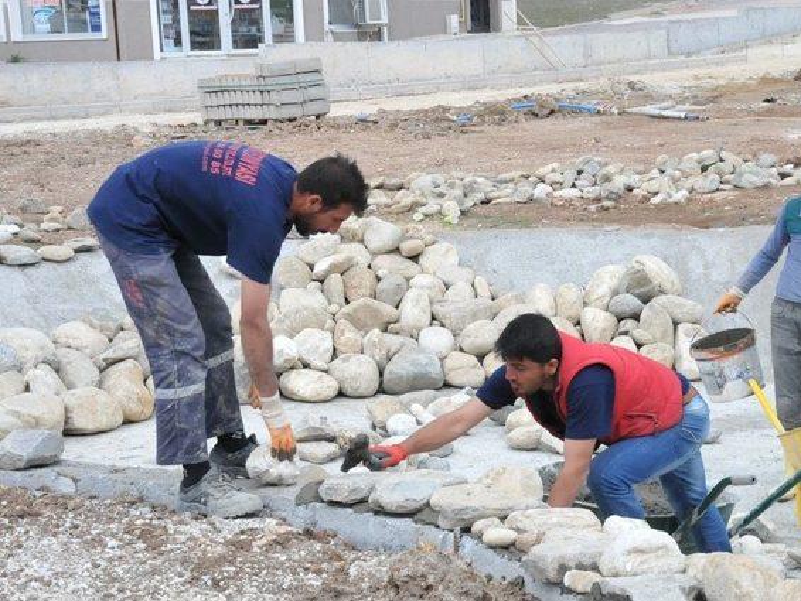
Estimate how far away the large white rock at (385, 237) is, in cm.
1004.7
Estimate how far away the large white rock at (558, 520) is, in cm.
502.3
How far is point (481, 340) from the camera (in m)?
9.04
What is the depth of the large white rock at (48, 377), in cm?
812.5
